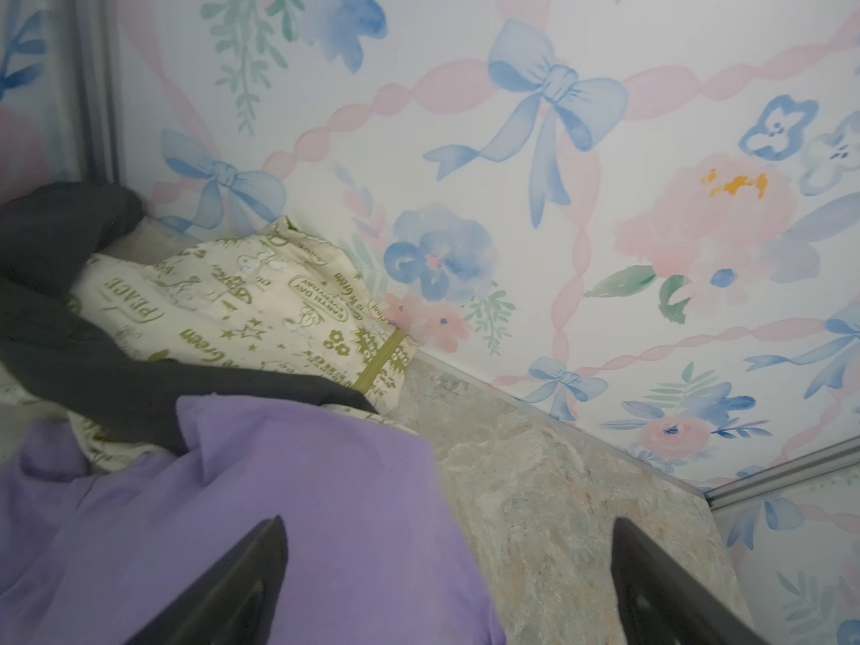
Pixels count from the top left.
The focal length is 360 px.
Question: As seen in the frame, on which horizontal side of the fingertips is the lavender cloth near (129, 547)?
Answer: Left.

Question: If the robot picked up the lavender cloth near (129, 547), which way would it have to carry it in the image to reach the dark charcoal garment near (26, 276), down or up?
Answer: Up.

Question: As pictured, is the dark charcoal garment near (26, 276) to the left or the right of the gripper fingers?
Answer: Left.

